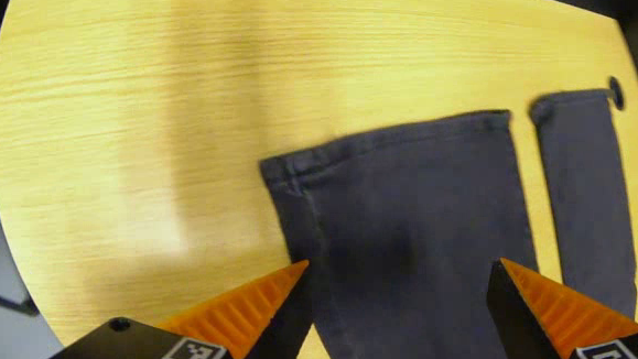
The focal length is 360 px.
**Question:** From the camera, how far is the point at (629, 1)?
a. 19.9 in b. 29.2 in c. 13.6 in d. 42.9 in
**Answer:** c. 13.6 in

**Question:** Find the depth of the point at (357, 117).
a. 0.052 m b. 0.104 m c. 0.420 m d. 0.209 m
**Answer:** d. 0.209 m

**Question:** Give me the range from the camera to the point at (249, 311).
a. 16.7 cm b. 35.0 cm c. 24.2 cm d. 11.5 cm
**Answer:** d. 11.5 cm

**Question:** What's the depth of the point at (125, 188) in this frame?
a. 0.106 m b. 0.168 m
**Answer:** b. 0.168 m

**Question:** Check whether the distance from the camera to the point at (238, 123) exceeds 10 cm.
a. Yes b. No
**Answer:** a. Yes

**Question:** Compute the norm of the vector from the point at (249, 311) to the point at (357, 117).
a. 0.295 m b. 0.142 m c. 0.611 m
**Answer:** b. 0.142 m

